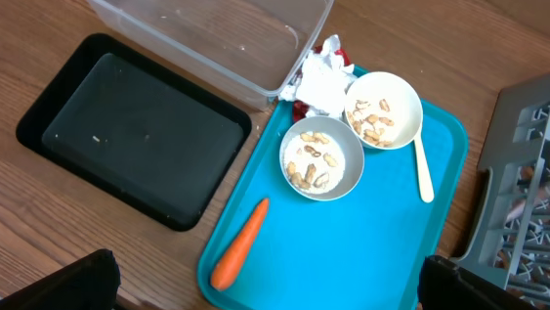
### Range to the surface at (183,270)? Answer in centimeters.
It's roughly 43.3 cm from the lens.

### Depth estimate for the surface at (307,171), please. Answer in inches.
It's about 18.5 in away.

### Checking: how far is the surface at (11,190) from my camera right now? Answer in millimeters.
Looks like 424 mm.

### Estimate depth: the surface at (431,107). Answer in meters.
Depth: 0.519 m.

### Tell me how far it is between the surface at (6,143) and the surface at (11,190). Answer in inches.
Roughly 2.7 in.

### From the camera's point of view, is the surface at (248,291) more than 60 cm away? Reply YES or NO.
NO

